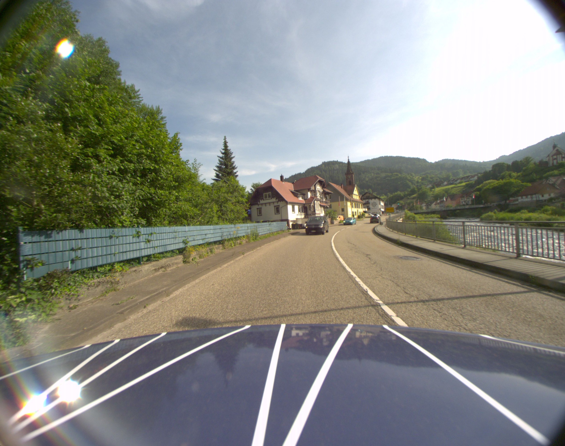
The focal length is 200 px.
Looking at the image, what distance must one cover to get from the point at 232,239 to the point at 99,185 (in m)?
7.45

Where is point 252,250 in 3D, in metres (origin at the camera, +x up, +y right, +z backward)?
(-1.37, -1.72, -10.93)

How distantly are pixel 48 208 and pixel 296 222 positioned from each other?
1346 inches

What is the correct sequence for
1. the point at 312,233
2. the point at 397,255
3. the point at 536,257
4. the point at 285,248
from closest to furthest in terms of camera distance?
the point at 536,257 → the point at 397,255 → the point at 285,248 → the point at 312,233

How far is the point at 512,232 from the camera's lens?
674cm

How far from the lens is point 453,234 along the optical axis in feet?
31.8

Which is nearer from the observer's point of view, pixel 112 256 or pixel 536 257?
pixel 112 256

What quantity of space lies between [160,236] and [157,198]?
1.22 m

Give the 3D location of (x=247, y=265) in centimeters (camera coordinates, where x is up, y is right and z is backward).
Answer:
(-155, -141, -766)

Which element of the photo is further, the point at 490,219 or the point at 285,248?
the point at 490,219

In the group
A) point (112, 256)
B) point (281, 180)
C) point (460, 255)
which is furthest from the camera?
point (281, 180)

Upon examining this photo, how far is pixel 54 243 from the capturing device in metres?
3.52

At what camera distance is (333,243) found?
13.8m

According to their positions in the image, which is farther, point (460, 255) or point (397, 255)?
point (397, 255)

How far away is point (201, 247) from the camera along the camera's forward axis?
29.0ft

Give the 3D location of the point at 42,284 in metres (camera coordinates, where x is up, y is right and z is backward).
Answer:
(-0.99, -4.04, -3.33)

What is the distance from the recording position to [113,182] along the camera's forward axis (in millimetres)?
5832

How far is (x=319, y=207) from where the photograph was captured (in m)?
41.8

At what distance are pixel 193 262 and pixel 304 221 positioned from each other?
29.4 meters

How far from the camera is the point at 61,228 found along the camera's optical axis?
3.38 meters

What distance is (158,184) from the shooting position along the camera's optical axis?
6487mm

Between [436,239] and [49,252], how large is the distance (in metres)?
14.9

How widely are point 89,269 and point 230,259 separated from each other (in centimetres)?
478
